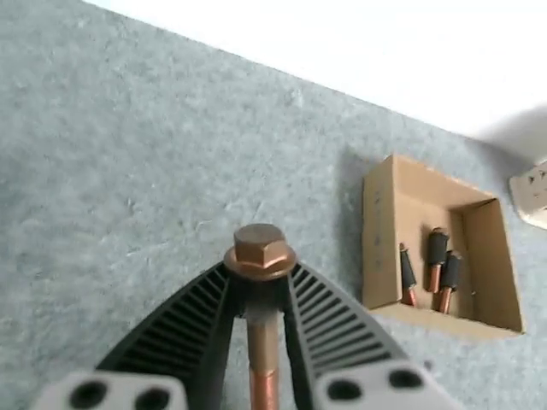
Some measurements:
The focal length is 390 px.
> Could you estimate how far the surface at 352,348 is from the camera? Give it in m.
0.085 metres
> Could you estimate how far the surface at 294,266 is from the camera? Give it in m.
0.119 metres
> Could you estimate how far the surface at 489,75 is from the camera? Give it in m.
0.450 metres
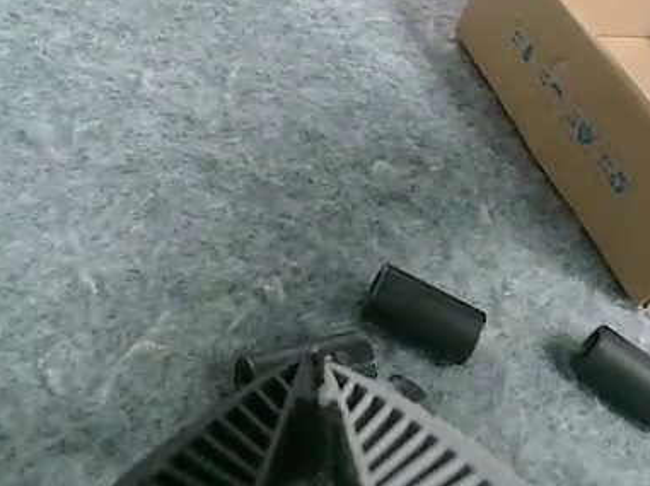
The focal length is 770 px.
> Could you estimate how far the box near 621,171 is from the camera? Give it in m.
0.264 metres
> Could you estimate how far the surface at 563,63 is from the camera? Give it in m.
0.283 metres
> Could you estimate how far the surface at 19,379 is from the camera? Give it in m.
0.190 metres
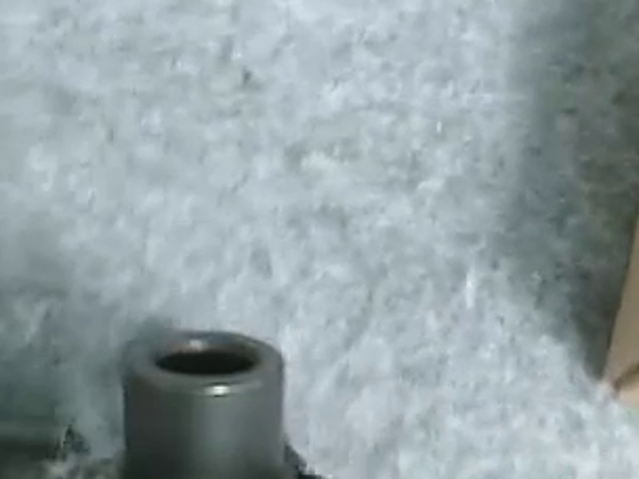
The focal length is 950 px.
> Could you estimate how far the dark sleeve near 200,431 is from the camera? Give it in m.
0.098 metres
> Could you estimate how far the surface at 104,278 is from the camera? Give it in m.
0.195 metres
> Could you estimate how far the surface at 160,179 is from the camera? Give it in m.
0.205 metres
